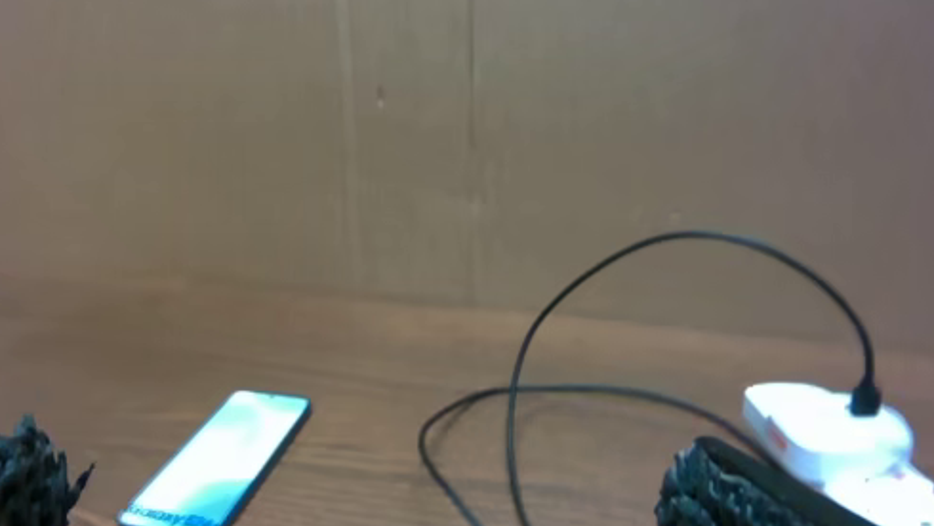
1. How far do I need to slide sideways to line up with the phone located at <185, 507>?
left by 13.2 cm
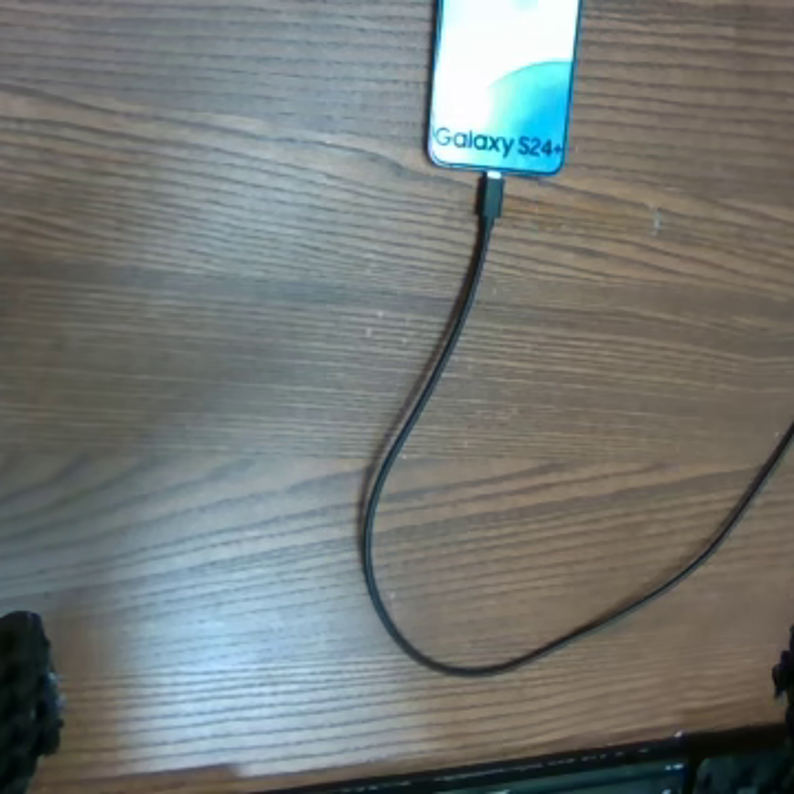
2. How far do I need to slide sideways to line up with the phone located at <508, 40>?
right by 5.4 cm
